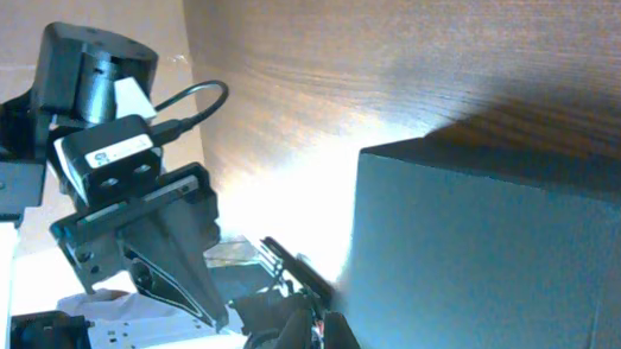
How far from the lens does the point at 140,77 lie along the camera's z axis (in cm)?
27.4

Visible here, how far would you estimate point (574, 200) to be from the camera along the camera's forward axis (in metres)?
0.201

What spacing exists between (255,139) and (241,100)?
3.21 inches

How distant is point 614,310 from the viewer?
21.4 cm

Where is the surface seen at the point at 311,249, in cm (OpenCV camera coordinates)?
(0.2, 12.6, 63.9)

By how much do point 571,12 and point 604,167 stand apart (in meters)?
0.106

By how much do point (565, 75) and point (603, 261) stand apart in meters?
0.138

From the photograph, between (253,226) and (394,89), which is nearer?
(394,89)

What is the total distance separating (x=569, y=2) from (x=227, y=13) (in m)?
0.586

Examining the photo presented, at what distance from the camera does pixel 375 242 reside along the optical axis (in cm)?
35.1

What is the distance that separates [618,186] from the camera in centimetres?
20.1

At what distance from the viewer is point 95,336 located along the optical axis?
1.406 feet

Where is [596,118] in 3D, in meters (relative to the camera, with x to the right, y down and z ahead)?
(0.193, -0.038, 0.256)

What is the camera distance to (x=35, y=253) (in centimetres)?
84.0

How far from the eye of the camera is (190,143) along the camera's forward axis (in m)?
1.015

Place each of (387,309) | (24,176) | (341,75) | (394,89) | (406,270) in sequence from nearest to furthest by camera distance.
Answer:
(24,176) → (406,270) → (387,309) → (394,89) → (341,75)

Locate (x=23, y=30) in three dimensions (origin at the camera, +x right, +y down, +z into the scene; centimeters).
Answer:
(-56.8, -28.5, 77.4)

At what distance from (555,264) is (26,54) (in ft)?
3.146

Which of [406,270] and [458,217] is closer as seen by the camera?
[458,217]

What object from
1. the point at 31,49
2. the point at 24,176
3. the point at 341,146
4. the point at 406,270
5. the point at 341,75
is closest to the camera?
the point at 24,176

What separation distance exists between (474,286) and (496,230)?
0.049 metres

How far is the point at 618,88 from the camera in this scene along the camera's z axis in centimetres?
24.3

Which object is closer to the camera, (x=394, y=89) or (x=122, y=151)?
(x=122, y=151)
